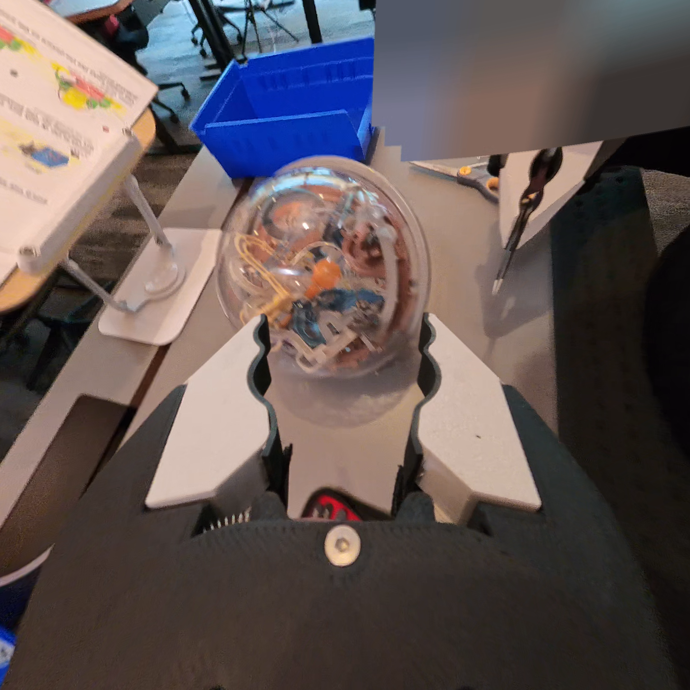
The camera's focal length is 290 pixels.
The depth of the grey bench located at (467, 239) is 15.9 in.
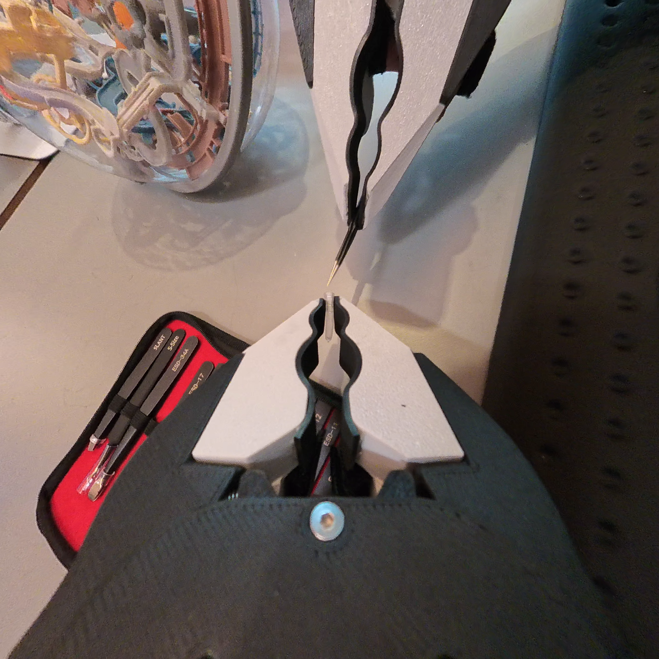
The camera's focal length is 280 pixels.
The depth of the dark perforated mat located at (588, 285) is 5.8 in.
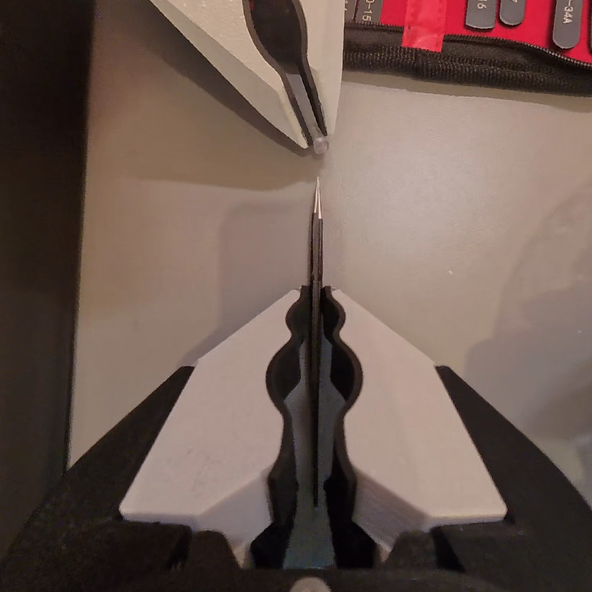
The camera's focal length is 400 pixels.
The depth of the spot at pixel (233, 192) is 6.6 in.
